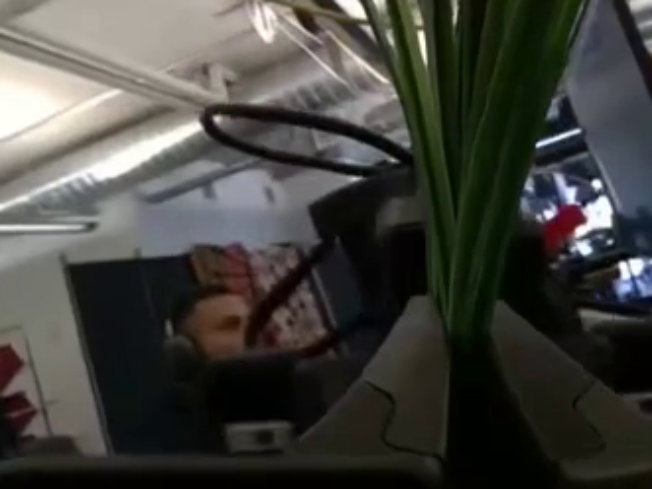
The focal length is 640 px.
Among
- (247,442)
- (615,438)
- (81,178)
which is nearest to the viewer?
(615,438)

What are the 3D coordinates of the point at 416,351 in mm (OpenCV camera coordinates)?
(12, 14, 83)

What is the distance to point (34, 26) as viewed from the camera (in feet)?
10.505

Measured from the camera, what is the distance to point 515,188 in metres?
0.086

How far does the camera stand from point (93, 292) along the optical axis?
3214 millimetres

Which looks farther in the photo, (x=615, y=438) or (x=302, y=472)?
(x=615, y=438)

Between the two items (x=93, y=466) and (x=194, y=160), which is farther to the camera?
(x=194, y=160)

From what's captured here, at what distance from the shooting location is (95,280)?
10.661 ft

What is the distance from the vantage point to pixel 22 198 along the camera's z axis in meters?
4.571

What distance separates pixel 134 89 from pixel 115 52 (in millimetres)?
284

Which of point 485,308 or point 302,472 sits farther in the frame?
point 485,308

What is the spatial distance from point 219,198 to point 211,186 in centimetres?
10.9

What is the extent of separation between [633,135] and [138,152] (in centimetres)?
422.8

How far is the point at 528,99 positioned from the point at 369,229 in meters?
0.228

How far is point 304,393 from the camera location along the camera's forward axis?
238 mm

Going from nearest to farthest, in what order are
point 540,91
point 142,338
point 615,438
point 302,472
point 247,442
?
point 302,472
point 615,438
point 540,91
point 247,442
point 142,338

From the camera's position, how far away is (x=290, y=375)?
0.819 feet

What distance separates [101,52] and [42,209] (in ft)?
4.758

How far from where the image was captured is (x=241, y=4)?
12.037 feet

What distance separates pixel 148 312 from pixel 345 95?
2.066 metres

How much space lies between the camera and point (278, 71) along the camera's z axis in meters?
4.483

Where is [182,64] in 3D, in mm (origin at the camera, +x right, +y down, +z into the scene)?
(-897, -1145, 4124)

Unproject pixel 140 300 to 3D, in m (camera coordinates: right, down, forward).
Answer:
(-0.929, 0.282, 3.400)
